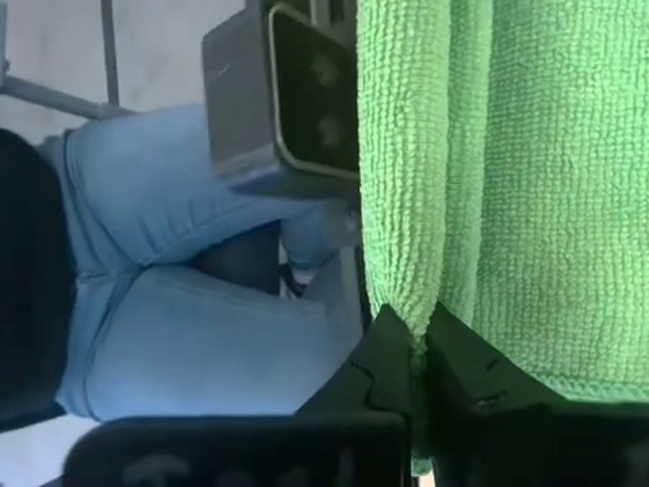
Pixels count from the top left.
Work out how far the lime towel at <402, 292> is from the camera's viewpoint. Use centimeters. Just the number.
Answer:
9.7
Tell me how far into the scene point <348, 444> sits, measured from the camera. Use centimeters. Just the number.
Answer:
3.4
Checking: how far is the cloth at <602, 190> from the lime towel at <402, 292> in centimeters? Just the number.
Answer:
6.7
